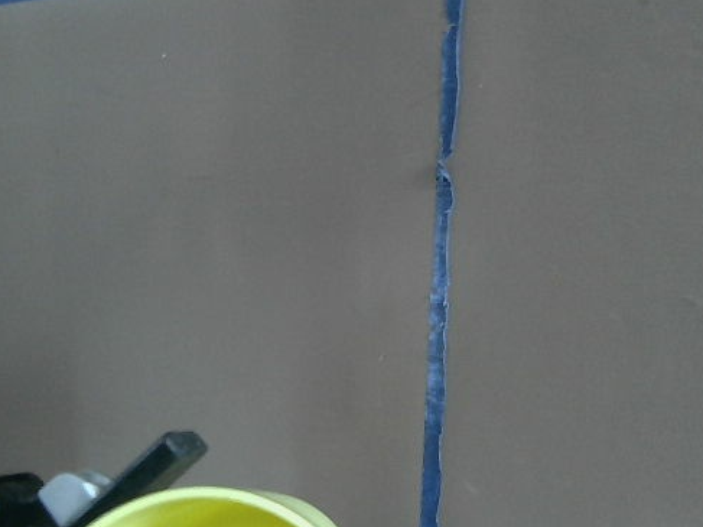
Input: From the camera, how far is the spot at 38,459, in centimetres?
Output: About 44.8cm from the camera.
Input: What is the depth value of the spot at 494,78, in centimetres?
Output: That's 31.1cm.
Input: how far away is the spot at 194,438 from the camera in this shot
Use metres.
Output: The depth is 0.187m.
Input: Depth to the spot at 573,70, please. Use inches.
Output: That's 11.7in.
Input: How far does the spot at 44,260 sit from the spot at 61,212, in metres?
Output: I'd say 0.036m.
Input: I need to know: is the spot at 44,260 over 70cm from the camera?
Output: no
